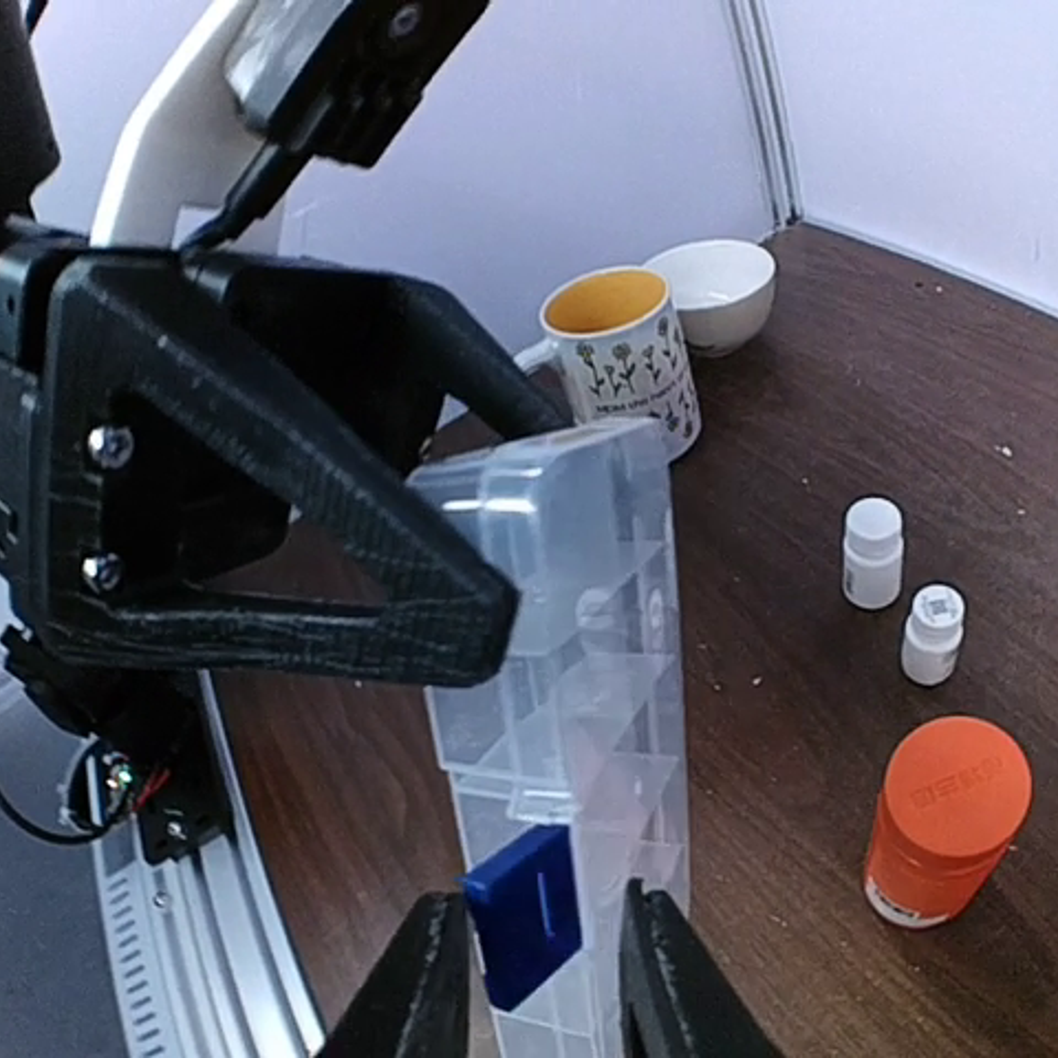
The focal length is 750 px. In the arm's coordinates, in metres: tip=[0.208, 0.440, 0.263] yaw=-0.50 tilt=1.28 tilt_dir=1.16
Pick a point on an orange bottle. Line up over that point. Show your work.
Orange bottle: at (953, 805)
Going straight down, the gripper lands at: (545, 926)
Error right in the picture ≈ 0.095 m
Error up in the picture ≈ 0.059 m
Picture right, in the arm's axes = (cos(yaw), sin(yaw)) = (cos(-0.50), sin(-0.50)) = (0.878, -0.479)
Picture up, in the arm's axes = (-sin(yaw), cos(yaw)) = (0.479, 0.878)
Move = error right × picture right + error up × picture up = 0.095 × (0.878, -0.479) + 0.059 × (0.479, 0.878) = (0.112, 0.006) m
New position = tip + move = (0.208, 0.440) + (0.112, 0.006) = (0.320, 0.446) m
Length of the move = √(0.112² + 0.006²) = 0.112 m
Lined up already (within 0.02 m)? 0.112 ≥ 0.02, so no
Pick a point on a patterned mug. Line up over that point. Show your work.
Patterned mug: at (616, 347)
Going straight down, the gripper lands at: (545, 926)
Error right in the picture ≈ 0.015 m
Error up in the picture ≈ 0.369 m
Picture right, in the arm's axes = (cos(yaw), sin(yaw)) = (cos(-0.50), sin(-0.50)) = (0.878, -0.479)
Picture up, in the arm's axes = (-sin(yaw), cos(yaw)) = (0.479, 0.878)
Move = error right × picture right + error up × picture up = 0.015 × (0.878, -0.479) + 0.369 × (0.479, 0.878) = (0.190, 0.317) m
New position = tip + move = (0.208, 0.440) + (0.190, 0.317) = (0.398, 0.757) m
Length of the move = √(0.190² + 0.317²) = 0.370 m
Lined up already (within 0.02 m)? 0.370 ≥ 0.02, so no
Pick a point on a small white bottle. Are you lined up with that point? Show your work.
Small white bottle: at (876, 519)
Going straight down, the gripper lands at: (545, 926)
Error right in the picture ≈ 0.125 m
Error up in the picture ≈ 0.234 m
Picture right, in the arm's axes = (cos(yaw), sin(yaw)) = (cos(-0.50), sin(-0.50)) = (0.878, -0.479)
Picture up, in the arm's axes = (-sin(yaw), cos(yaw)) = (0.479, 0.878)
Move = error right × picture right + error up × picture up = 0.125 × (0.878, -0.479) + 0.234 × (0.479, 0.878) = (0.222, 0.146) m
New position = tip + move = (0.208, 0.440) + (0.222, 0.146) = (0.430, 0.586) m
Length of the move = √(0.222² + 0.146²) = 0.266 m
Lined up (within 0.02 m)? 0.266 ≥ 0.02, so no
